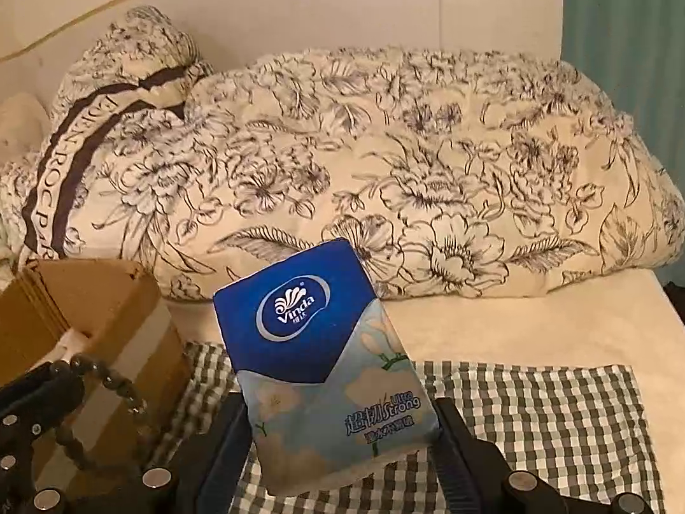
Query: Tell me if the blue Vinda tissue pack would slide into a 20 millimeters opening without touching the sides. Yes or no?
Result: No
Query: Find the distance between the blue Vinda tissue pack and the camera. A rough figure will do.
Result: I'd estimate 109 millimeters.
